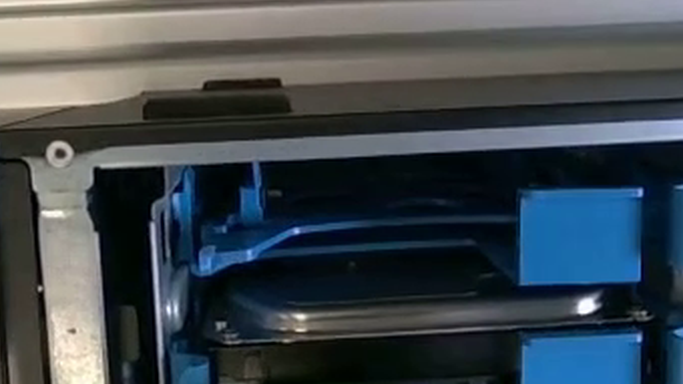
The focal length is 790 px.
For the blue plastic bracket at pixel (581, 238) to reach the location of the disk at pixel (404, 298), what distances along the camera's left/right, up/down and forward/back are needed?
0.036 metres to the left / 0.015 metres down / 0.011 metres forward.
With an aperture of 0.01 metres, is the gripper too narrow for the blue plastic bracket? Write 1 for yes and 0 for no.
1
